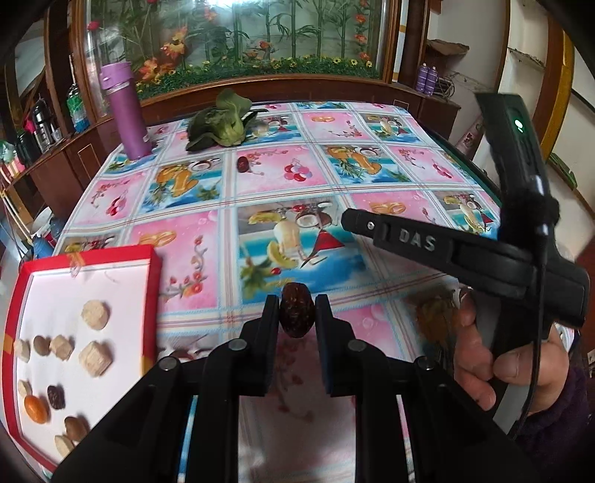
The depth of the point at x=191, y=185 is 29.8 centimetres.
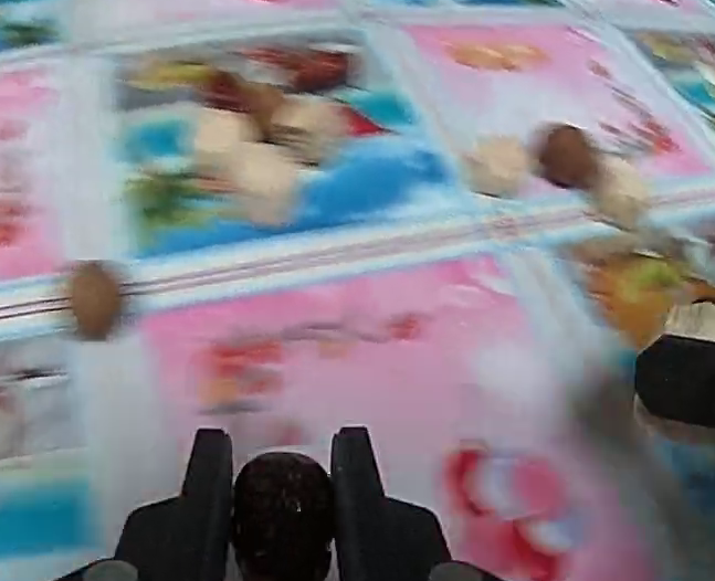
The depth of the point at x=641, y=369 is 14.4 centimetres.
